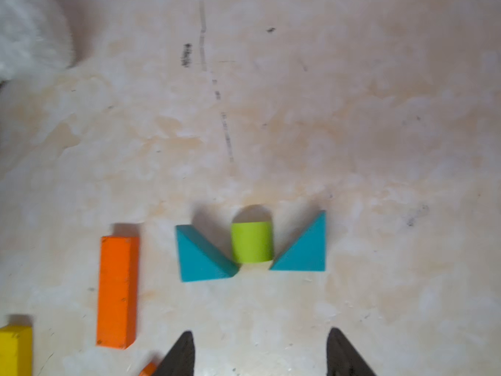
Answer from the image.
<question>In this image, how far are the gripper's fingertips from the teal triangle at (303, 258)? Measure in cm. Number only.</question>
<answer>9.7</answer>
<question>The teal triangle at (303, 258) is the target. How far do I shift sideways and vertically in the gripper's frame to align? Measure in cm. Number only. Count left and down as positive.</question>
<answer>-3.6, +2.4</answer>
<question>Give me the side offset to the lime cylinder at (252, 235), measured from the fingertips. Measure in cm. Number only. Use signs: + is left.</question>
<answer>+0.2</answer>
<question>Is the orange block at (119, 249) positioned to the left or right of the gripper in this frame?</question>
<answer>left</answer>
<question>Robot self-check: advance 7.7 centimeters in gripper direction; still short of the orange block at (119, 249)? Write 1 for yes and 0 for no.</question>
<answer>1</answer>
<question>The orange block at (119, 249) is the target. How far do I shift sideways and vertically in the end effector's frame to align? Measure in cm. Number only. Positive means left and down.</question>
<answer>+11.9, +3.9</answer>
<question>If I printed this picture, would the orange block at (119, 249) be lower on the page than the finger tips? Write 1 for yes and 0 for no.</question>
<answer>0</answer>
